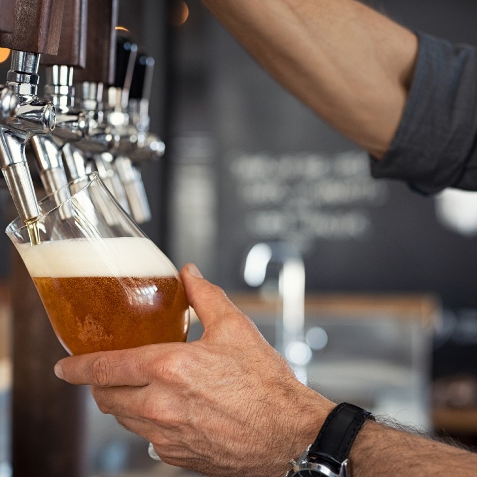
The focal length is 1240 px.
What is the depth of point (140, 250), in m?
0.720
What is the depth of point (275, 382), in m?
0.741
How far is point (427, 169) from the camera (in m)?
0.999
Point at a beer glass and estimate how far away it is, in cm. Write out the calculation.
Pixel: (99, 273)
Edge pixels: (42, 200), (160, 341)
Apparent size = √((160 − 42)² + (341 − 200)²) = 184 px
Actual size ≈ 10.5 cm
Depth = focal length × actual size / apparent size = 1240 × 10.5 / 184 = 70.8 cm
